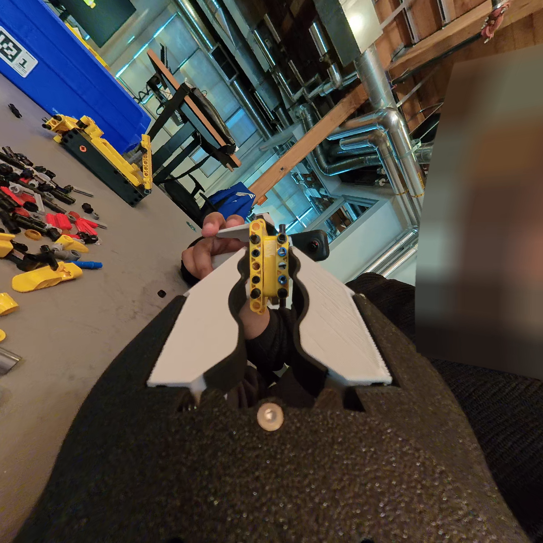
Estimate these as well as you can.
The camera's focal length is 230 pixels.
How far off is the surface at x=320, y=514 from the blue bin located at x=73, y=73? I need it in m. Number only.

0.509

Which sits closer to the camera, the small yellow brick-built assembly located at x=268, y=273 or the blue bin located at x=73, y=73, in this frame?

small yellow brick-built assembly

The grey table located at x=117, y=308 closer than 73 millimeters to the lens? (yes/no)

No.

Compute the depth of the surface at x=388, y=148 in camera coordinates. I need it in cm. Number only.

253.2

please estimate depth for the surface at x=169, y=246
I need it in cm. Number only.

34.2

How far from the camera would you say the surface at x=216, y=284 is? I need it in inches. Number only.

3.9

